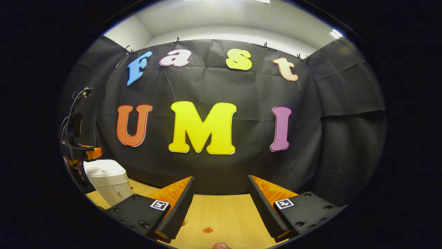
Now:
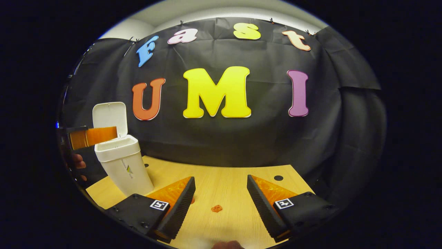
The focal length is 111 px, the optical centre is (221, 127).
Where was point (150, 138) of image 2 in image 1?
[134, 164]
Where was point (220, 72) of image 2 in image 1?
[208, 107]
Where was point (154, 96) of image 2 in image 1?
[139, 123]
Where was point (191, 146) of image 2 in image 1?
[175, 177]
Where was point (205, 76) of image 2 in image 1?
[192, 111]
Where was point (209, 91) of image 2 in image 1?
[196, 127]
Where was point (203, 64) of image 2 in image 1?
[191, 95]
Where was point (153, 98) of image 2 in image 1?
[139, 124]
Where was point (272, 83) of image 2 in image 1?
[257, 121]
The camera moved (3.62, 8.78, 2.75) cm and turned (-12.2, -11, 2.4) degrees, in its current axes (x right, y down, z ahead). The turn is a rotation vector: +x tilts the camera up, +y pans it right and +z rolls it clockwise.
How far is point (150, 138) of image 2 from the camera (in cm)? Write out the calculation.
Match in image 1: (134, 164)
Lens distortion: too large to triangulate
Depth by eye ≈ 64.8 cm
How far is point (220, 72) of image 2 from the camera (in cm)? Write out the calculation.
Match in image 1: (208, 107)
Lens distortion: too large to triangulate
Depth by eye ≈ 53.0 cm
